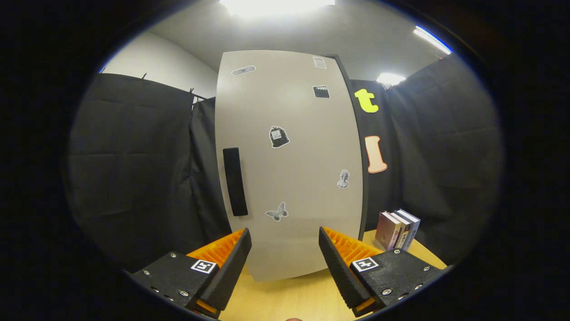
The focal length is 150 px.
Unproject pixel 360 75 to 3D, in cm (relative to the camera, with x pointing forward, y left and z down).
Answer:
(177.3, -119.4, -158.5)

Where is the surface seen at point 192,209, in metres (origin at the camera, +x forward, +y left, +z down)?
(0.868, 0.666, 0.399)

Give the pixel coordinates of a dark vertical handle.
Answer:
(235, 181)

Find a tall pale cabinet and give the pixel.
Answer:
(292,134)

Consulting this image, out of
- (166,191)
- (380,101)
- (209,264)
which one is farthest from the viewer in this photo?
(380,101)

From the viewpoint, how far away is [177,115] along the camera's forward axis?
90.3 cm

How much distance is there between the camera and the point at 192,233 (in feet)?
2.58

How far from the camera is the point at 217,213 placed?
0.89 meters

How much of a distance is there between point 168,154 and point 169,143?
9.0cm

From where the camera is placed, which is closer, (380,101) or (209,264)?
(209,264)

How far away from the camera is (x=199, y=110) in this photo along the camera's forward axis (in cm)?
108.6

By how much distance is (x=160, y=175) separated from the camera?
0.70 m

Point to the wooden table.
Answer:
[287,299]

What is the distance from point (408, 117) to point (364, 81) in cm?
51.1

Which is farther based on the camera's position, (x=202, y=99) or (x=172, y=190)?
(x=202, y=99)

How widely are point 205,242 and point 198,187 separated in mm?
497

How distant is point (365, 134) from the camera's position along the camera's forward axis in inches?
37.19

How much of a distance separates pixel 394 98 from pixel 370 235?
116.4 centimetres

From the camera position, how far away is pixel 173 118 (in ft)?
2.84

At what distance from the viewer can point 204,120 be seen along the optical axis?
41.67 inches
